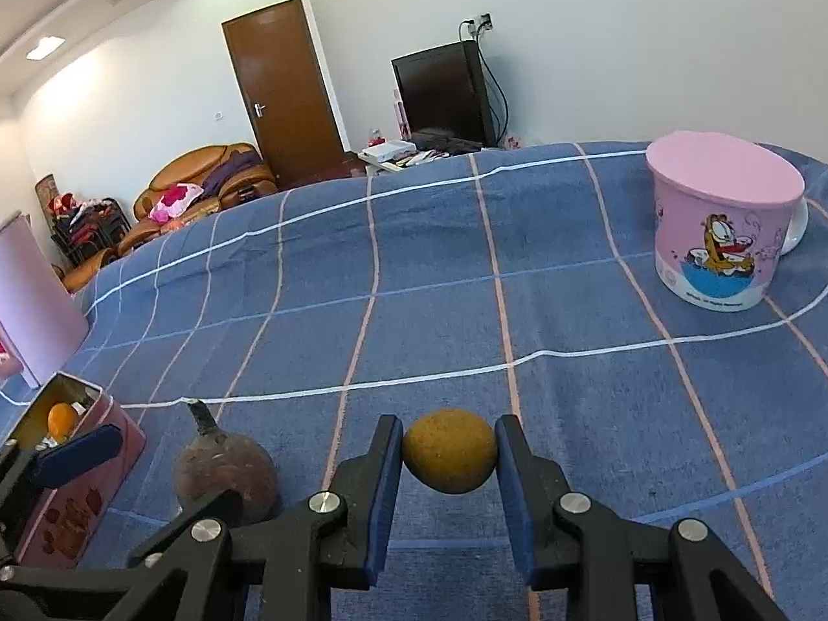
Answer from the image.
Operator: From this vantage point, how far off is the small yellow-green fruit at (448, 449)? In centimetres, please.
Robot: About 10.4 cm
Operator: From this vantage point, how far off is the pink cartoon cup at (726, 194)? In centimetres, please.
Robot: About 15.4 cm
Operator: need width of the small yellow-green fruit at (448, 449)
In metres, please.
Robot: About 0.026 m
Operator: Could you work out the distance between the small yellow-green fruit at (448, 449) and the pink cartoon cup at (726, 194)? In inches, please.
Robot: About 7.0 in
